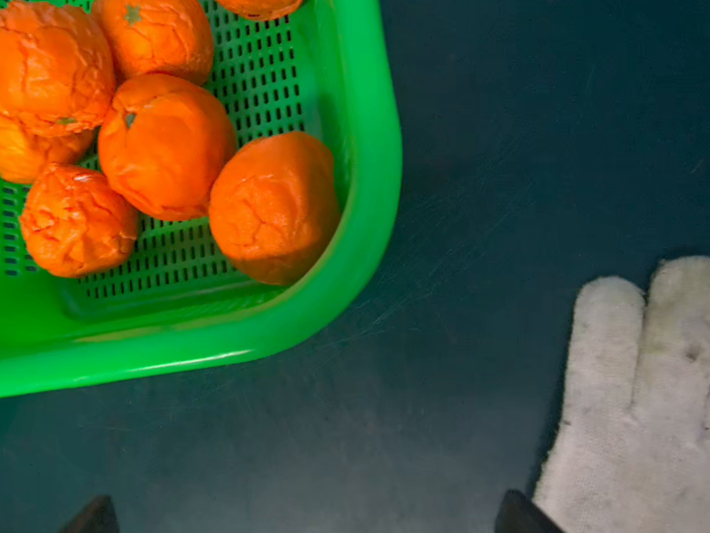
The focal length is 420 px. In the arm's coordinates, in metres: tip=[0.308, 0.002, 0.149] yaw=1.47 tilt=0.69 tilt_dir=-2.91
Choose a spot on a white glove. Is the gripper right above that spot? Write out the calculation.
White glove: pixel (709, 421)
Where the gripper would land: (365, 435)
Gap right in the picture ≈ 0.150 m
Gap up in the picture ≈ 0.013 m
Picture right, in the arm's axes = (cos(yaw), sin(yaw)) = (cos(1.47), sin(1.47)) = (0.101, 0.995)
Picture up, in the arm's axes = (-sin(yaw), cos(yaw)) = (-0.995, 0.101)
Move = gap right · picture right + gap up · picture up = 0.150 · (0.101, 0.995) + 0.013 · (-0.995, 0.101) = (0.002, 0.151) m
New position = tip + move = (0.308, 0.002) + (0.002, 0.151) = (0.310, 0.153) m
Length of the move = √(0.002² + 0.151²) = 0.151 m
Lined up (within 0.02 m)? 0.151 ≥ 0.02, so no
